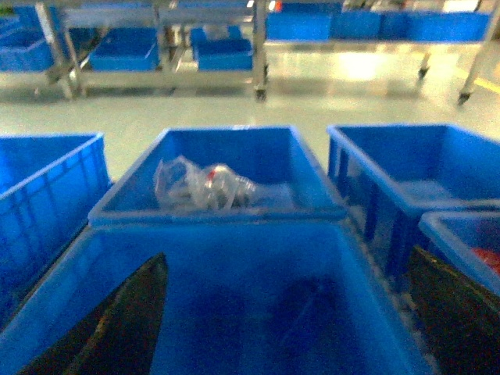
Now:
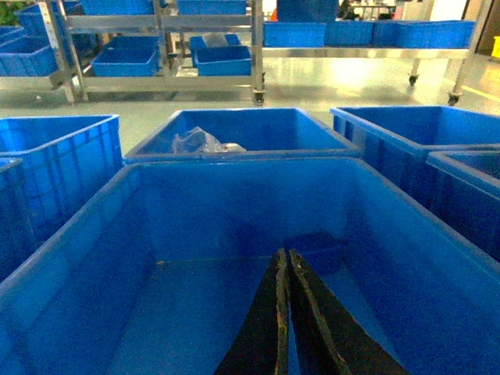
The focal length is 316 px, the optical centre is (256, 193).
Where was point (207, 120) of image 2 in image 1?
[196, 138]
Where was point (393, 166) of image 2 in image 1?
[386, 213]
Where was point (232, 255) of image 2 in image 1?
[207, 315]
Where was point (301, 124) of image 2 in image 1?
[293, 152]
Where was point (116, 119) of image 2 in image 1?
[101, 139]
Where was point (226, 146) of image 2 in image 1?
[213, 171]
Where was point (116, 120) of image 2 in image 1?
[101, 140]
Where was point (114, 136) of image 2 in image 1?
[98, 158]
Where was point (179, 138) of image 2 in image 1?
[163, 166]
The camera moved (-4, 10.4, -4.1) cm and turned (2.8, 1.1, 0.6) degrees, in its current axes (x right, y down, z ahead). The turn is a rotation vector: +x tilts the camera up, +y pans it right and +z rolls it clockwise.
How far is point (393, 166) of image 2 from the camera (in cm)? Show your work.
Match in image 1: (386, 213)
Lens distortion: small
Corrected for the turn = (386, 213) rotated by (-2.8, -1.1, -0.6) degrees = (380, 227)
Disparity in y = 227 - 166 = 61 px
Pixels from centre = 227 - 193 = 34 px
Depth = (focal length * move down - pixels from centre * move ahead) / disparity = (316 * 10.4 - 34 * (-4.1)) / 61 = (3286.4 - (-139.4)) / 61 = 3425.8 / 61 = 56.2 cm
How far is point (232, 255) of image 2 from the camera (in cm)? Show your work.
Match in image 1: (207, 315)
Lens distortion: small
Corrected for the turn = (207, 315) rotated by (-2.8, -1.1, -0.6) degrees = (201, 334)
Disparity in y = 334 - 255 = 79 px
Pixels from centre = 334 - 193 = 141 px
Depth = (focal length * move down - pixels from centre * move ahead) / disparity = (316 * 10.4 - 141 * (-4.1)) / 79 = (3286.4 - (-578.1)) / 79 = 3864.5 / 79 = 48.9 cm
